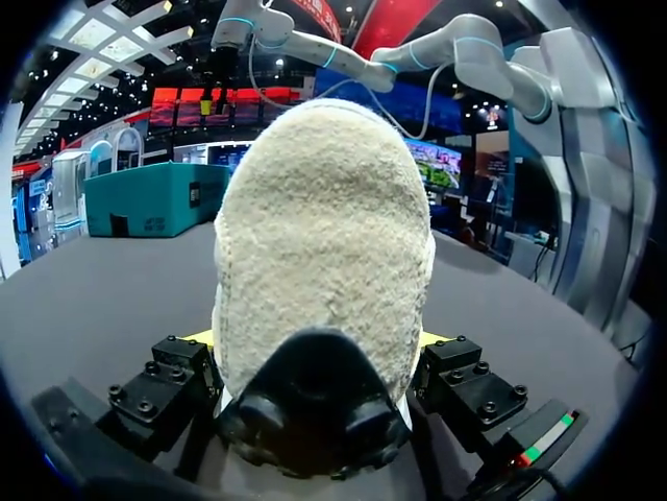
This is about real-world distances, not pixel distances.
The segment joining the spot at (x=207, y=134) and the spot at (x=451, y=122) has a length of 5.11 m.
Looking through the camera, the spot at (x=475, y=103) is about 2.59 m away.
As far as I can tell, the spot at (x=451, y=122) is 2.36 m from the camera.
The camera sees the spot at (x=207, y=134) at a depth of 4.25 m.
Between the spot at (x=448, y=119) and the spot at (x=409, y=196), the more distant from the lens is the spot at (x=448, y=119).
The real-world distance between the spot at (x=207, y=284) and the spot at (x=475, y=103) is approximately 4.50 m.
